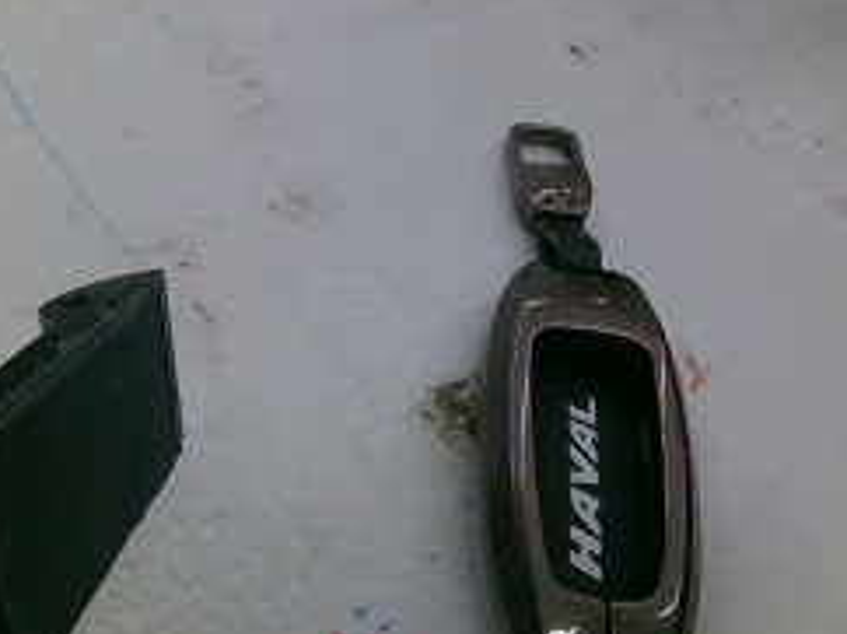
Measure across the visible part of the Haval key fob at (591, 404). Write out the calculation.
True size ≈ 4.1 cm
Opposite edges: (485, 414), (681, 397)
Size in pixels = √((681 − 485)² + (414 − 397)²) = 197 px
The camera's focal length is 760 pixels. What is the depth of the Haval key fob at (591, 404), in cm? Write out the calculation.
Depth = focal length × true size / size in pixels = 760 × 4.1 / 197 = 15.8 cm
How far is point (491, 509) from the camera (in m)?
0.142
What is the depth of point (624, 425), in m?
0.156
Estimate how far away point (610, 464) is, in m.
0.150
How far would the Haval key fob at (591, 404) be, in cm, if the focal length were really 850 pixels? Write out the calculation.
Depth = focal length × true size / size in pixels = 850 × 4.1 / 197 = 17.7 cm
